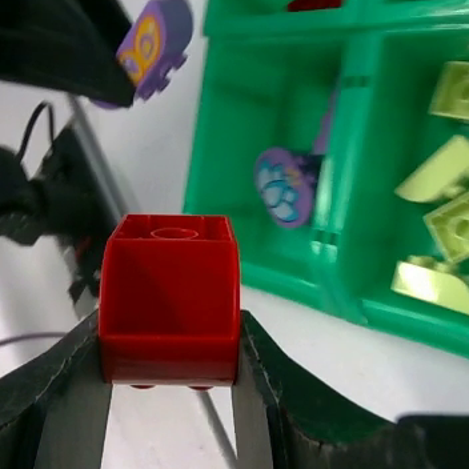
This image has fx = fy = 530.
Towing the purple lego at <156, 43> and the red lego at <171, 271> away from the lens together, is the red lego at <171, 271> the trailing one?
yes
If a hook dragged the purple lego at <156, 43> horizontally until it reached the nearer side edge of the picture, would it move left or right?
left
